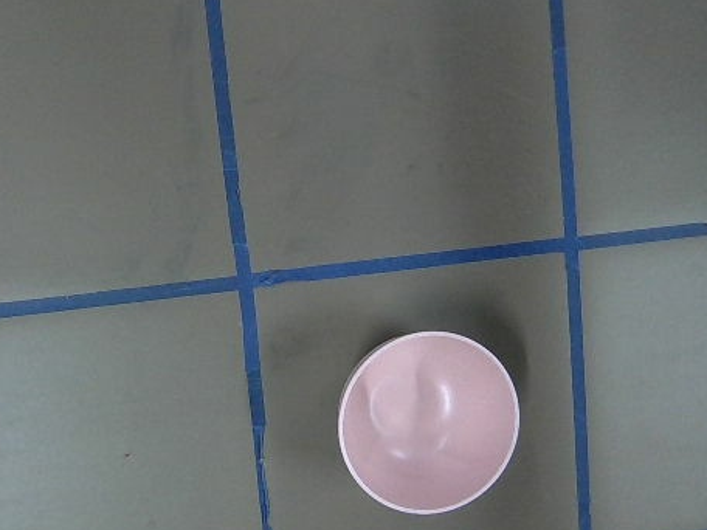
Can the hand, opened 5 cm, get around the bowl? no
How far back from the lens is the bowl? Maybe 51.1 cm.
